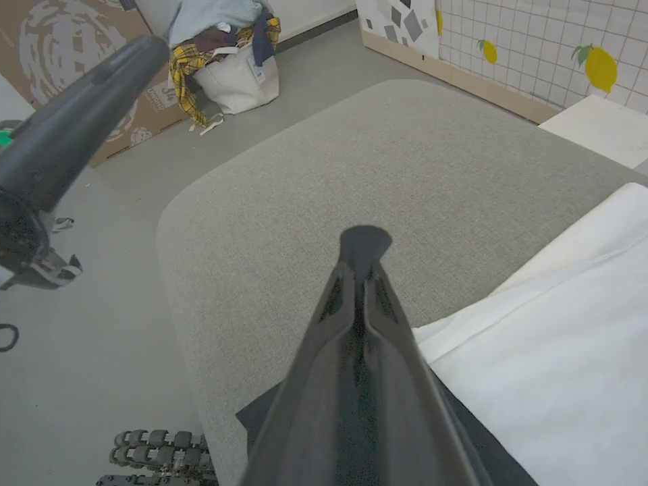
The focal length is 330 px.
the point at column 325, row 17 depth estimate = 177.2cm
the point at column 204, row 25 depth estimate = 117.2cm
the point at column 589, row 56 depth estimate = 72.2cm
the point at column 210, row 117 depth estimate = 146.8cm
